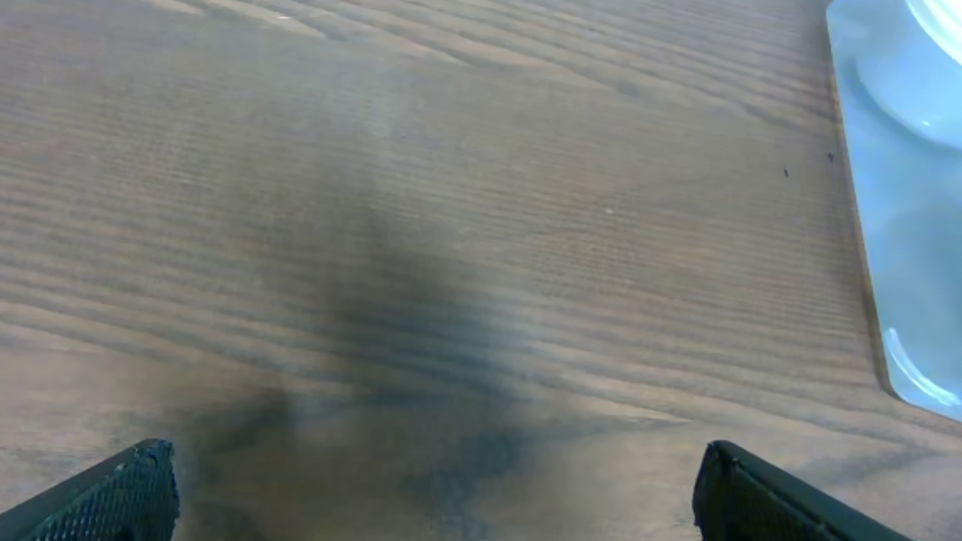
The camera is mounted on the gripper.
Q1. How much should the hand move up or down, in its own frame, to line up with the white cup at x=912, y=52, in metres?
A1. 0.053 m up

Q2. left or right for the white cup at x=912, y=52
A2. right

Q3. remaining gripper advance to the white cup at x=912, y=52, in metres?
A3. 0.254 m

